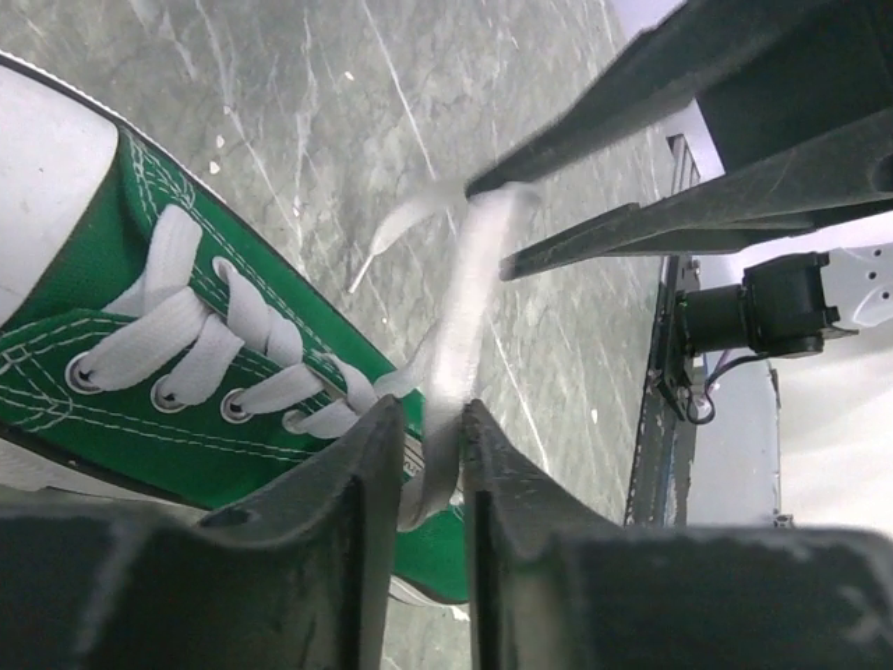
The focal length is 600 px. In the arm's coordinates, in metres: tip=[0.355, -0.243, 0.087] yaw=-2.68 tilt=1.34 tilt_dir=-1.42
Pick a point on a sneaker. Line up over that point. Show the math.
Sneaker: pixel (112, 356)
Where the gripper would land: (433, 409)
Error right in the image ≈ -0.062 m
Error up in the image ≈ 0.005 m
Image right, in the arm's axes = (cos(yaw), sin(yaw)) = (cos(-2.68), sin(-2.68)) = (-0.895, -0.445)
Image up, in the arm's axes = (-sin(yaw), cos(yaw)) = (0.445, -0.895)
Move = error right × image right + error up × image up = -0.062 × (-0.895, -0.445) + 0.005 × (0.445, -0.895) = (0.058, 0.023) m
New position = tip + move = (0.355, -0.243) + (0.058, 0.023) = (0.413, -0.220) m
Length of the move = √(0.058² + 0.023²) = 0.062 m
Lined up already (within 0.02 m)? 0.062 ≥ 0.02, so no
